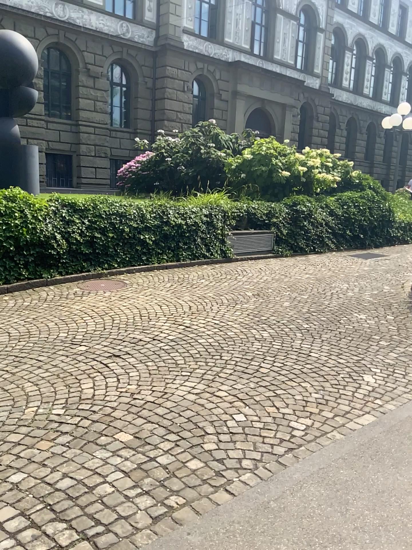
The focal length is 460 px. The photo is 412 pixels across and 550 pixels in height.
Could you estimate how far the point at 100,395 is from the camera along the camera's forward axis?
134 inches

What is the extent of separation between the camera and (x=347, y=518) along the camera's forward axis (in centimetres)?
212

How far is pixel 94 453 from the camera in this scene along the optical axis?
256 cm

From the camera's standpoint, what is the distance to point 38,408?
3.17 m

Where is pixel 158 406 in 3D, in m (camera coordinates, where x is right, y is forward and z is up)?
(-0.33, 3.20, -0.96)

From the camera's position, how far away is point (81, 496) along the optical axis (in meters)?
2.18

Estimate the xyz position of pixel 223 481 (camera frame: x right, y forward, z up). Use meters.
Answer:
(0.09, 2.37, -1.10)

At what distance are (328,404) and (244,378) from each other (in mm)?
719

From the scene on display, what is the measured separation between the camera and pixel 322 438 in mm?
2895

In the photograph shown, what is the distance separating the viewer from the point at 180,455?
8.47ft

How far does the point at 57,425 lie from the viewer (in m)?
2.90

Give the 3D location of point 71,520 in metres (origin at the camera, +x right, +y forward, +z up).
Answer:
(-0.59, 2.01, -1.10)

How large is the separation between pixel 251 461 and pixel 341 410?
106cm

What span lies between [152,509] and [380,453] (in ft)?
4.72

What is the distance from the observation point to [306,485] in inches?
93.1
